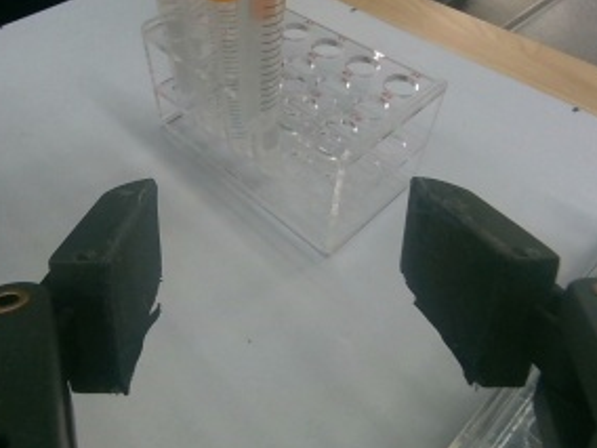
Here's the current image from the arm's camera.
Tell me how far into the scene the spot at (530, 141) sits, measured from the camera. I need it in centimeters. -> 31.8 cm.
When you look at this photo, can you tell me which of the two, the spot at (518, 1) or the spot at (158, 76), is positioned farther away from the camera that took it? -> The spot at (518, 1) is further away.
Which is the more faraway one, the spot at (261, 181) or the spot at (581, 423)? -> The spot at (261, 181) is the more distant one.
Q: distance between the spot at (43, 165) and the spot at (158, 76) in centimeters? -> I get 9.5 cm.
Figure out whether the spot at (133, 202) or the spot at (43, 165) is nearer the camera. -> I'd say the spot at (133, 202).
how far away is the spot at (518, 1) from the spot at (261, 181)
I need it in centimeters. -> Around 208.5 cm.
Give the 3D distance separating the spot at (581, 423) and the spot at (133, 202). I need it in centimeters. -> Somewhere around 8.3 cm.
